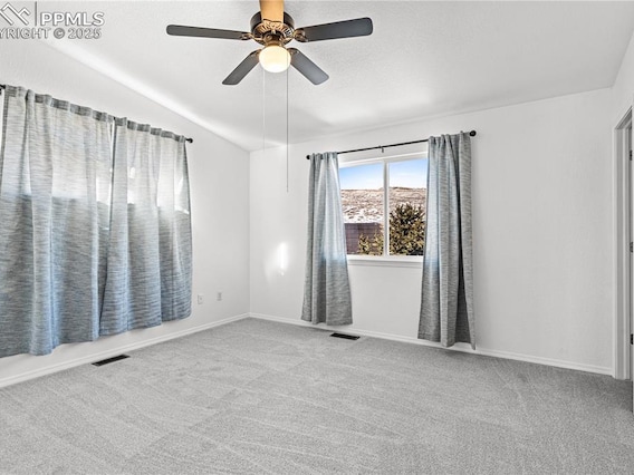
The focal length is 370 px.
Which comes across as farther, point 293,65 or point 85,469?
point 293,65

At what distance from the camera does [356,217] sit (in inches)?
177

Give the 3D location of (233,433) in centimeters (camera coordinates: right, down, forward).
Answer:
(-49, 116, 218)

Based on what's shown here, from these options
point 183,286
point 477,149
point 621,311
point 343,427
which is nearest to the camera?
point 343,427

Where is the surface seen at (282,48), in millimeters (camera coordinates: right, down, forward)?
(-203, -1131, 2198)

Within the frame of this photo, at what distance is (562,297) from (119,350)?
4209 mm

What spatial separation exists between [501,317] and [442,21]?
2.60 metres

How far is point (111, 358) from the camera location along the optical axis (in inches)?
139

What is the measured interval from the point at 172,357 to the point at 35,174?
1.97 metres

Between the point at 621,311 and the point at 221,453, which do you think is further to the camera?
the point at 621,311

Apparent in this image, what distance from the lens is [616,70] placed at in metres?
2.78

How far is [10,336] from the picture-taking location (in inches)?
114

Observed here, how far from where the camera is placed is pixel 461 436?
2119 millimetres

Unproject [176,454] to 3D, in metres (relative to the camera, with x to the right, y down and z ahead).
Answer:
(-0.75, 1.16, 1.98)

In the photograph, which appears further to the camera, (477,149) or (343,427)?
(477,149)

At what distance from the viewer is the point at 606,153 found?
3030 millimetres

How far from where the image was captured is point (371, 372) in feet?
10.3

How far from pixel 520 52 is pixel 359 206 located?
2.28 metres

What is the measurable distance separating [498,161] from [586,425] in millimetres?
2279

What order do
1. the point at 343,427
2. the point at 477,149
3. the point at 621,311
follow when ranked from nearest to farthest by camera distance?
the point at 343,427 → the point at 621,311 → the point at 477,149

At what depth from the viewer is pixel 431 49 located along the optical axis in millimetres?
2749

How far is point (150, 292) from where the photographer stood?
391 cm

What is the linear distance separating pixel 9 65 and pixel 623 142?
490 cm
